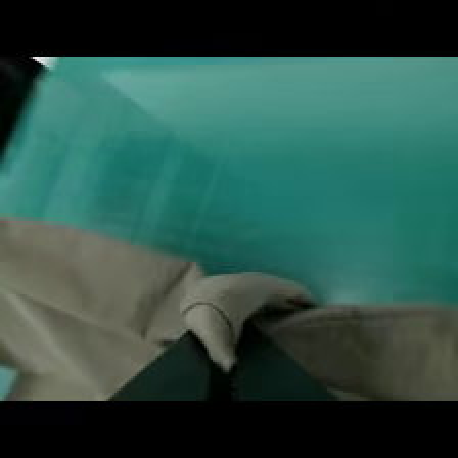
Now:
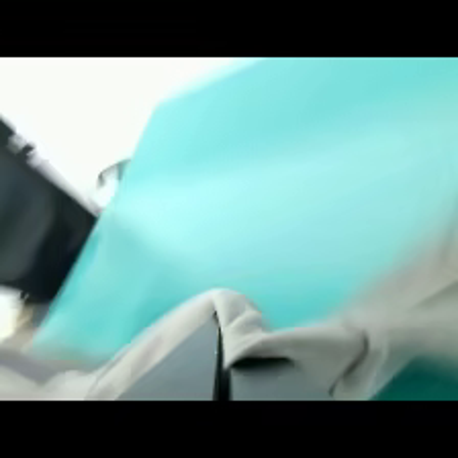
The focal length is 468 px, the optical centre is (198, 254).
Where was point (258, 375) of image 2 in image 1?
on the gripper
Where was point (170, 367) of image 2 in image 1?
on the gripper
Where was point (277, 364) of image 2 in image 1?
on the gripper
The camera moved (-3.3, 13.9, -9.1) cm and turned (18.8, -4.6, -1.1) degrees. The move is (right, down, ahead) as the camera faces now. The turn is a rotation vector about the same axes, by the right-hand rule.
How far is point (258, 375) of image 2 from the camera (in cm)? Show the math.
Same point in image 1: it moves with the camera, so can't triangulate
Depth by eye ≈ 11.5 cm
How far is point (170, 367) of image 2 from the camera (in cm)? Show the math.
Same point in image 1: it moves with the camera, so can't triangulate
Depth by eye ≈ 12.1 cm
